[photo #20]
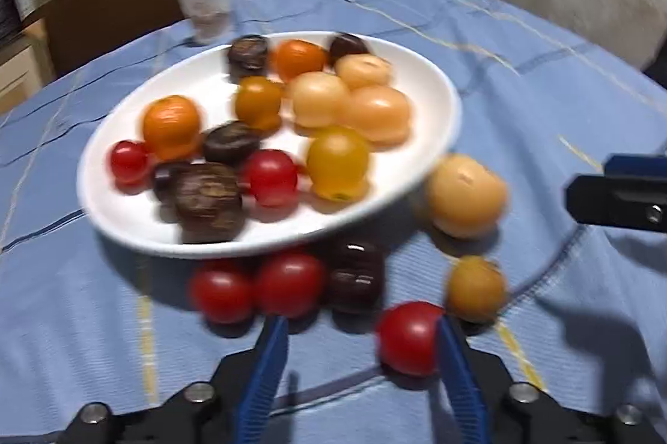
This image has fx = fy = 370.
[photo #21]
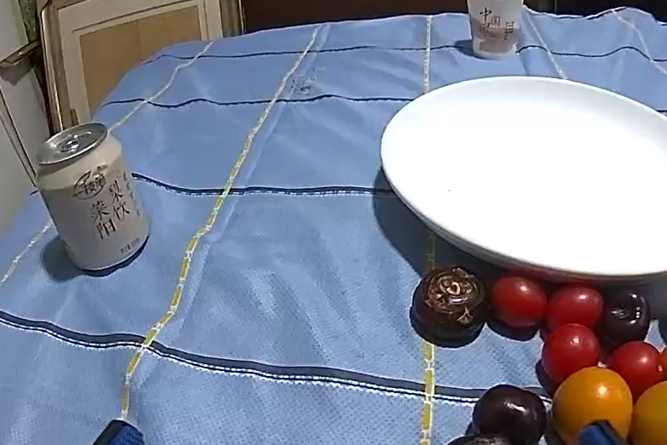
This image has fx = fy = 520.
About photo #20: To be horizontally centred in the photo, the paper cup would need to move right.
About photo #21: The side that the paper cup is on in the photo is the right.
